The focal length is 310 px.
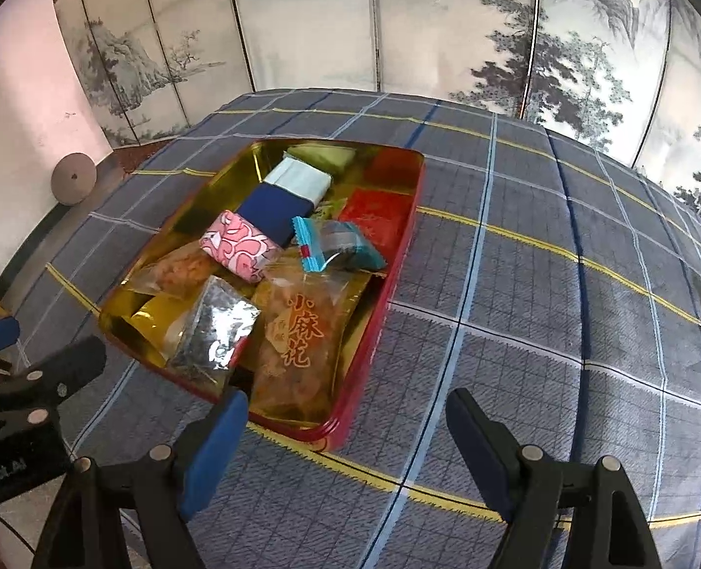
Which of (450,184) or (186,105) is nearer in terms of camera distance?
(450,184)

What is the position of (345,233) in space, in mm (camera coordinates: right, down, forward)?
(-3, -31, 182)

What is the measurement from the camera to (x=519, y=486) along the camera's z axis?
0.056 metres

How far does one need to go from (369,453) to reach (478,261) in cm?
16.5

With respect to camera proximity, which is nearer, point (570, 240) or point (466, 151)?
point (570, 240)

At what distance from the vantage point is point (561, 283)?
20.8 cm

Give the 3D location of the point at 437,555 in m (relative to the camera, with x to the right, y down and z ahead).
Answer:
(0.047, 0.140, 0.106)

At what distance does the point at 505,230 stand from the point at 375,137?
0.220 metres

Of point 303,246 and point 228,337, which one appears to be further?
point 303,246

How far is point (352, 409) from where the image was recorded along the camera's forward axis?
0.536ft

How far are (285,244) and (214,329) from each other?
10.0 centimetres

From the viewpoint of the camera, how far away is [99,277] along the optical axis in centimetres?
25.0

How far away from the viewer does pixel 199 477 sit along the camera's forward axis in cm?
6.1

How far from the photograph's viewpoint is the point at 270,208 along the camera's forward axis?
0.779 ft

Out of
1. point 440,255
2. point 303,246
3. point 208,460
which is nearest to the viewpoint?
point 208,460

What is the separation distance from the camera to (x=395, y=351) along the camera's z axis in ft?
0.606

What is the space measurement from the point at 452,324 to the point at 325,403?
0.102 meters

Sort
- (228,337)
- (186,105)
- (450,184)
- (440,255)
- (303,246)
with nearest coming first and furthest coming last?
(228,337) → (303,246) → (440,255) → (450,184) → (186,105)

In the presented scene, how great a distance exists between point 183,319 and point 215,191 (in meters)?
0.132

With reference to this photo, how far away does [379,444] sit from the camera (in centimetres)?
15.0

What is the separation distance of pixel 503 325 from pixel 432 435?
0.302ft

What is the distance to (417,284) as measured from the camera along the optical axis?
0.709 ft

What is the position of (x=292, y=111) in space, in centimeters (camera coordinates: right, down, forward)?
(-9.8, -30.4, 46.5)
